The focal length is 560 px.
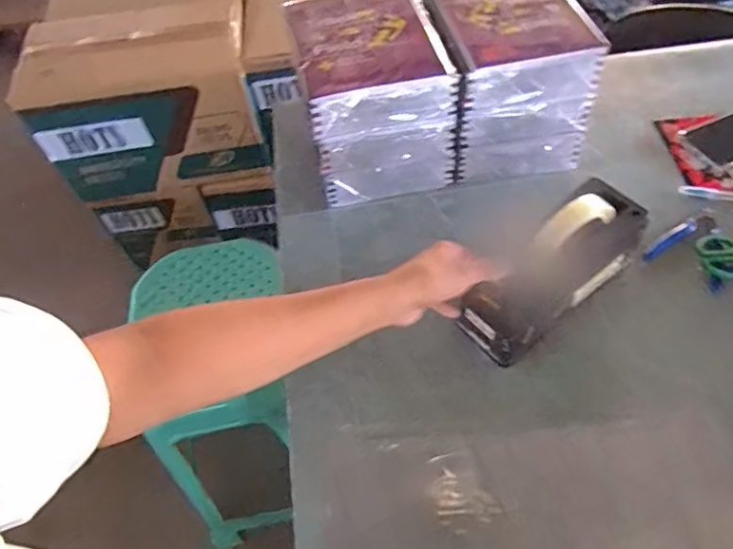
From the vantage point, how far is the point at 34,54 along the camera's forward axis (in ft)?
4.16

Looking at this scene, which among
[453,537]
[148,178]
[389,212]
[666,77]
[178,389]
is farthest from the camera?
[148,178]

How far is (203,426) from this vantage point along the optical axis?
35.03 inches

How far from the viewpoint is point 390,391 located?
0.54 metres

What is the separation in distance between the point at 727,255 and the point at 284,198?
0.53m

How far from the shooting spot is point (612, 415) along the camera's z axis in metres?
0.52

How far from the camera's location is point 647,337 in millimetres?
563

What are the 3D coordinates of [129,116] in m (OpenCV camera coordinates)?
(-0.507, -0.341, 1.247)

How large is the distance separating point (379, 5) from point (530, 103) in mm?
222

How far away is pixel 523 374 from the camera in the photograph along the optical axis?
1.779ft

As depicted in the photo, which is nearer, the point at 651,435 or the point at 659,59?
the point at 651,435

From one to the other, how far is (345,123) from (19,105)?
945 mm

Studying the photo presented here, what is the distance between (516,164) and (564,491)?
39.9 cm

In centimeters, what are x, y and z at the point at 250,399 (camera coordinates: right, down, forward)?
(-17.9, 19.5, 88.8)

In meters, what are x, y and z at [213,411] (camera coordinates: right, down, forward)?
(-0.236, 0.213, 0.888)

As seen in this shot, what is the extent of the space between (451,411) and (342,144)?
1.022ft

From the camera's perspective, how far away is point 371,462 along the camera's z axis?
50.5cm

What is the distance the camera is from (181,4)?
4.584 feet

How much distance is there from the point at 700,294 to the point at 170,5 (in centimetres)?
134.5

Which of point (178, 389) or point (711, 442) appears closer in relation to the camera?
point (178, 389)

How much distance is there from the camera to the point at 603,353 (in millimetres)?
553

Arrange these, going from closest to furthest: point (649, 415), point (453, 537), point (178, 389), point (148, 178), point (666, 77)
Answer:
point (178, 389), point (453, 537), point (649, 415), point (666, 77), point (148, 178)

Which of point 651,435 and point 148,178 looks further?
point 148,178
